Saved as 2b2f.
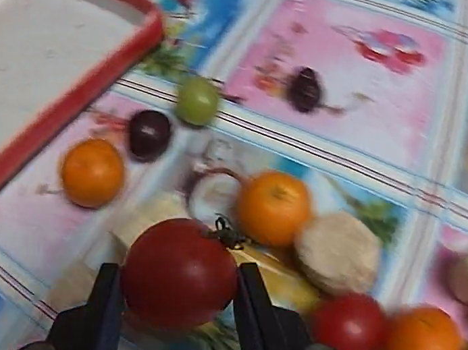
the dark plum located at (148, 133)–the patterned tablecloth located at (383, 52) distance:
162 millimetres
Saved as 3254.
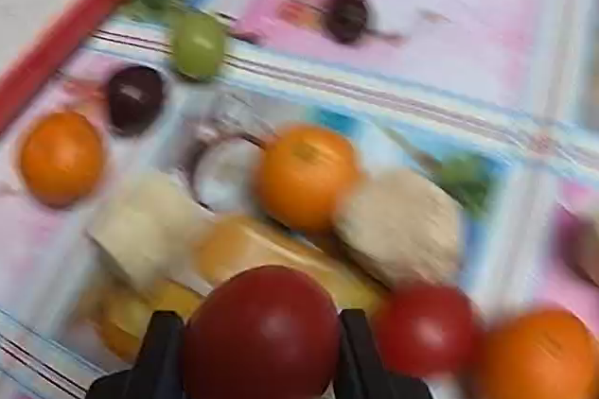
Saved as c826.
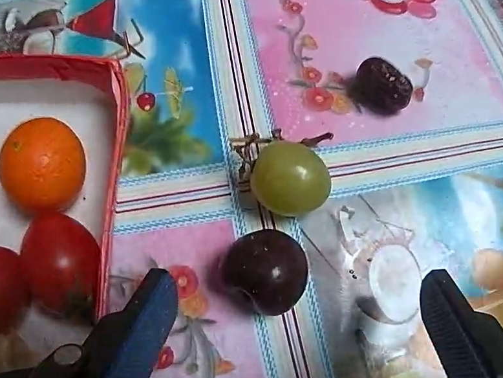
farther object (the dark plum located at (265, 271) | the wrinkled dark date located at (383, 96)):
the wrinkled dark date
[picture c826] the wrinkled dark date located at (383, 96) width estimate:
26 millimetres
